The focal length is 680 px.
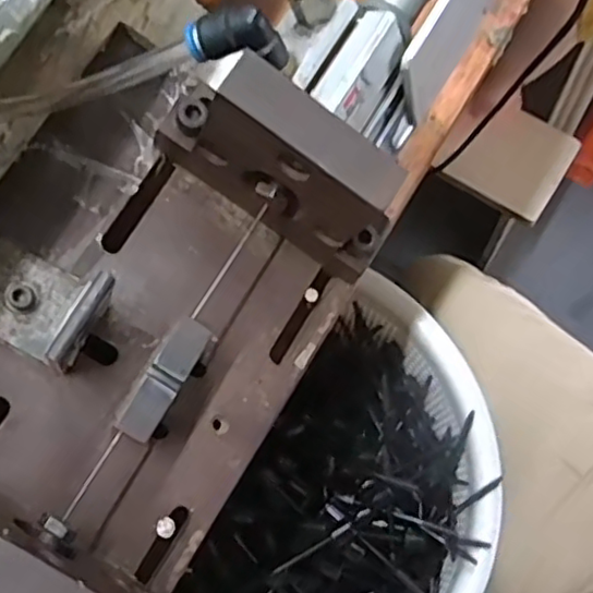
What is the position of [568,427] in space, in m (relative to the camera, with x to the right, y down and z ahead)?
(0.183, 0.092, 0.460)

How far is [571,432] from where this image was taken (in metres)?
0.457

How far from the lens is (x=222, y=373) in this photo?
0.940ft

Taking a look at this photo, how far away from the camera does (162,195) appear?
29.4 centimetres

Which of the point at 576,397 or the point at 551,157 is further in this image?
the point at 551,157

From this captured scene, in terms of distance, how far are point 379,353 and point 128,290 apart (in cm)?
30.6

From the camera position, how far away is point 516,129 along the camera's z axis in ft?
3.264

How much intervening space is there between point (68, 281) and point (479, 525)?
0.339m

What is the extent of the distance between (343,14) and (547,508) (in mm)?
333

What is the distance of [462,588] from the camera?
0.442m

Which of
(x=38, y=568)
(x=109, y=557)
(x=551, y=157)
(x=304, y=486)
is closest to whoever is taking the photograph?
(x=38, y=568)

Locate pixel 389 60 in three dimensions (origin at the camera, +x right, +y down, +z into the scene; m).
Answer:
(0.034, -0.087, 0.272)

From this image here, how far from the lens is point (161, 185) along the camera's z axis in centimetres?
29.5

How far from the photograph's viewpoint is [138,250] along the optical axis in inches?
11.21

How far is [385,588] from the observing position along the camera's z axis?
455 mm

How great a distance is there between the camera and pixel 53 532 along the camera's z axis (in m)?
0.221

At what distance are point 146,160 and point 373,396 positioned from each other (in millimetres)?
279

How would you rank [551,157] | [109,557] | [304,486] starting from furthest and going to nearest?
[551,157]
[304,486]
[109,557]

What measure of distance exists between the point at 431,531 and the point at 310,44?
327 mm

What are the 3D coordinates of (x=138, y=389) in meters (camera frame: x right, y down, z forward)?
(-0.059, 0.036, 0.246)

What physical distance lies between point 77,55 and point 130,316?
12.0 centimetres
